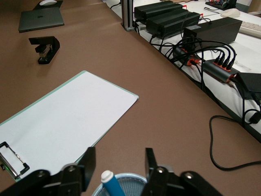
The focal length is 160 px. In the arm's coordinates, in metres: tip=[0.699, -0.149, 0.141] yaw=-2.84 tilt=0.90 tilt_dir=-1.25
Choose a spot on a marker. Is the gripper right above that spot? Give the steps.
Marker: pixel (110, 184)
Spot straight below the gripper: (123, 171)
Gap right in the picture ≈ -0.010 m
Gap up in the picture ≈ -0.022 m
Picture right, in the arm's axes = (cos(yaw), sin(yaw)) = (cos(-2.84), sin(-2.84)) = (-0.955, -0.297)
Picture up, in the arm's axes = (-sin(yaw), cos(yaw)) = (0.297, -0.955)
Move = gap right · picture right + gap up · picture up = -0.010 · (-0.955, -0.297) + (-0.022) · (0.297, -0.955) = (0.003, 0.024) m
Target = tip + move = (0.699, -0.149) + (0.003, 0.024) = (0.702, -0.125) m
Distance to move = √(0.003² + 0.024²) = 0.024 m
Lined up (within 0.02 m)? 0.024 ≥ 0.02, so no
